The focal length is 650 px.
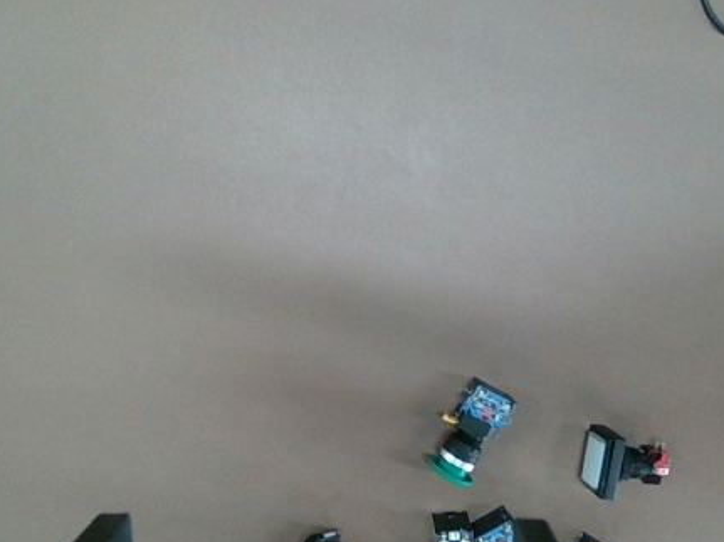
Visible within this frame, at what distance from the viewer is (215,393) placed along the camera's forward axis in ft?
1.70

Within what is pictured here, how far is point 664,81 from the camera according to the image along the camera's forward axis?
0.48m

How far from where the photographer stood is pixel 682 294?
1.644 ft

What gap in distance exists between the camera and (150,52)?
19.34 inches

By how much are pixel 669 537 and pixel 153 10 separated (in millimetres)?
582

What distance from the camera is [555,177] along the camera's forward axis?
0.49m

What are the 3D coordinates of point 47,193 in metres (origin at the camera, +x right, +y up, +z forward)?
(-0.241, 0.059, 0.504)

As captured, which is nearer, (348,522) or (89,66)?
(89,66)

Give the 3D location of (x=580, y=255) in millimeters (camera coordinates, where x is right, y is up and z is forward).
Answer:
(169, 11, 500)

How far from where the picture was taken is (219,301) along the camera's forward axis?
0.51m

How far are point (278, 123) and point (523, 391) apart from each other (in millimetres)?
282

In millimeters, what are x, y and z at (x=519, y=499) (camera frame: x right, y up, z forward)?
(129, -187, 520)

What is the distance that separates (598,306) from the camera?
1.652 ft

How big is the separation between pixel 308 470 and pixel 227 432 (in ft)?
0.24

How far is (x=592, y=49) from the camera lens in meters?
0.48

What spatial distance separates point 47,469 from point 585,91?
0.52m

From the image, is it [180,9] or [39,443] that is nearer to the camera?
[180,9]

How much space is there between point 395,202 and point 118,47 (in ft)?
0.78

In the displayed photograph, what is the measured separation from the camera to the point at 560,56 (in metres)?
0.48

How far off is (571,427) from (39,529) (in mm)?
446
